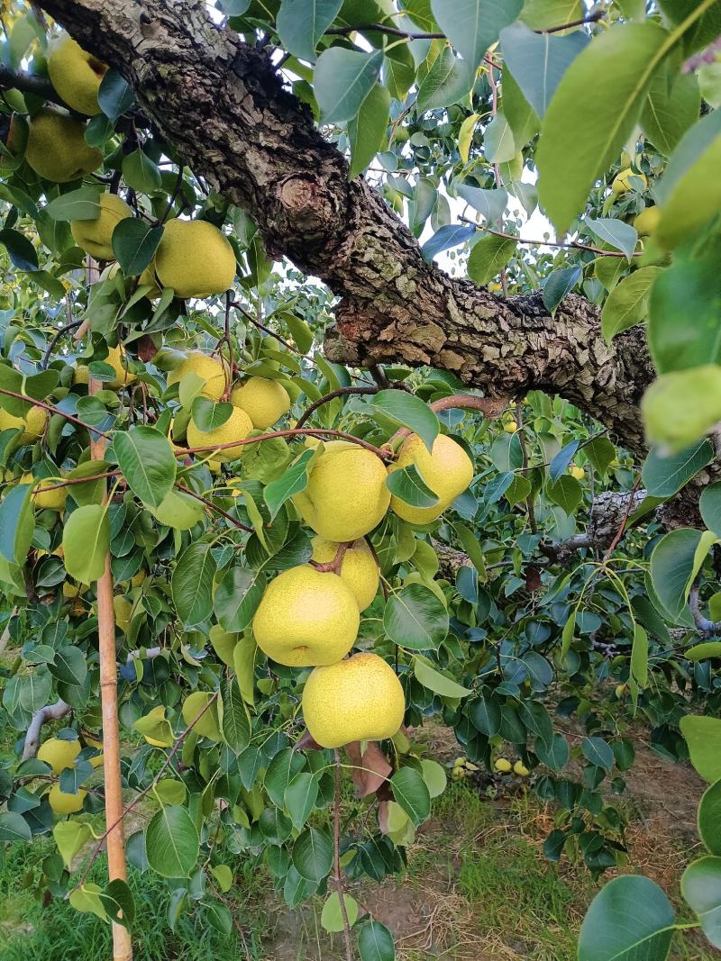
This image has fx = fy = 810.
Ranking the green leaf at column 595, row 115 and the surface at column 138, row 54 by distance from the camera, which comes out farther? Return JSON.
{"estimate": "surface at column 138, row 54"}
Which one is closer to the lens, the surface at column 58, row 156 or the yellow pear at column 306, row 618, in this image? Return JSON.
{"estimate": "yellow pear at column 306, row 618"}
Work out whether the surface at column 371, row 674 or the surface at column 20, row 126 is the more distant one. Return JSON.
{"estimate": "surface at column 20, row 126"}
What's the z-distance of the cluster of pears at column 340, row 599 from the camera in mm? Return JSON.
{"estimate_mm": 636}
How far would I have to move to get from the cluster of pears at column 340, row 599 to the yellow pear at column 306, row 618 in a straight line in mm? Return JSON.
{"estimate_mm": 34}
